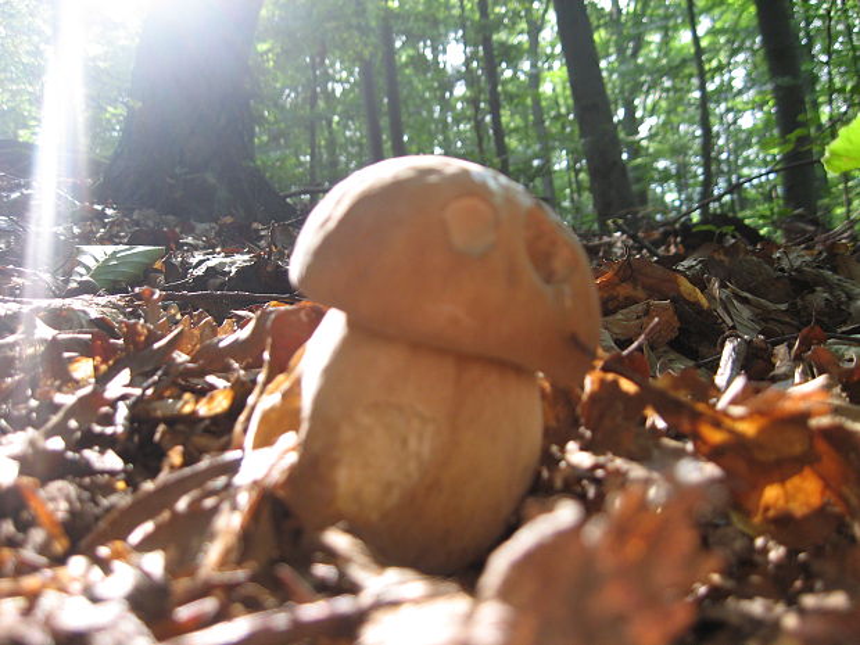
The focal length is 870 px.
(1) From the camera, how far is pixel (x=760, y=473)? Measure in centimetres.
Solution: 24.9
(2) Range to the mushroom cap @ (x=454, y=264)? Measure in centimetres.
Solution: 22.4
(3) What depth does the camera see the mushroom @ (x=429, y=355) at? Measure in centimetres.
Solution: 24.0
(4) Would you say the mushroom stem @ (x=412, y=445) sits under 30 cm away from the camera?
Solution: Yes
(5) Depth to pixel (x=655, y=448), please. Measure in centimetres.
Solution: 27.2
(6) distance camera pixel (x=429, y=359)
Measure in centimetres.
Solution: 24.0
